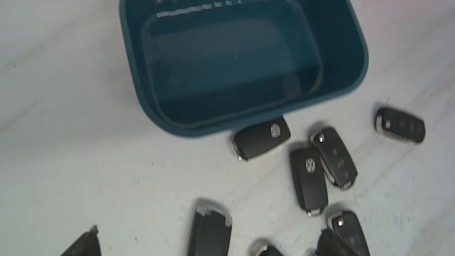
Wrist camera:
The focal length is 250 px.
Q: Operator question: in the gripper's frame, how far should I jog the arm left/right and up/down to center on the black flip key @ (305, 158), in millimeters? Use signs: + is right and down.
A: (120, 92)
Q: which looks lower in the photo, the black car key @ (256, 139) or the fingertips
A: the fingertips
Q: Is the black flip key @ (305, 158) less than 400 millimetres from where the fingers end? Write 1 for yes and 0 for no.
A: 1
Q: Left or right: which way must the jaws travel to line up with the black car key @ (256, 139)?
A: right
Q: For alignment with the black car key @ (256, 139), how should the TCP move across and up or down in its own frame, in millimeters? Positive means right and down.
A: (64, 72)
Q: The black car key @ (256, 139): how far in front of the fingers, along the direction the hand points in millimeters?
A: 160
